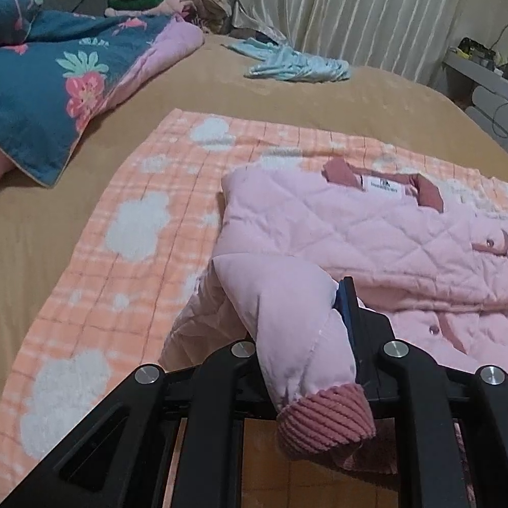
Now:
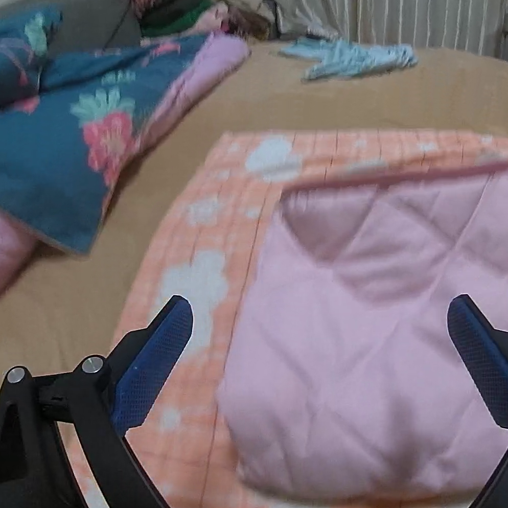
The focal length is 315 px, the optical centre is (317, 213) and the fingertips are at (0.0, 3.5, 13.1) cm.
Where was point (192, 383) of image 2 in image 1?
[140, 277]
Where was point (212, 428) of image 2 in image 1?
[153, 309]
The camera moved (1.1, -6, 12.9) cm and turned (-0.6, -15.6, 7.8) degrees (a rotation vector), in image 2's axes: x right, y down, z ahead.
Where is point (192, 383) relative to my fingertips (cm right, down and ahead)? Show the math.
Match in image 1: (140, 277)
Lens distortion: too large to triangulate
Depth by eye ≈ 24.2 cm
Right of the camera ≈ -11.5 cm
Down from the camera ≈ 15.6 cm
From the fingertips = (right, down, depth) − fingertips = (-11.5, 15.6, 24.2) − (0.0, 3.5, 13.1) = (-11.5, 12.1, 11.1) cm
Between the fingers? no
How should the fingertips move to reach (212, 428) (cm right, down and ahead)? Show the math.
Match in image 1: (153, 309)
Lens distortion: too large to triangulate
Depth by eye ≈ 20.7 cm
Right of the camera ≈ -8.8 cm
Down from the camera ≈ 18.0 cm
From the fingertips = (right, down, depth) − fingertips = (-8.8, 18.0, 20.7) − (0.0, 3.5, 13.1) = (-8.8, 14.5, 7.6) cm
Between the fingers? no
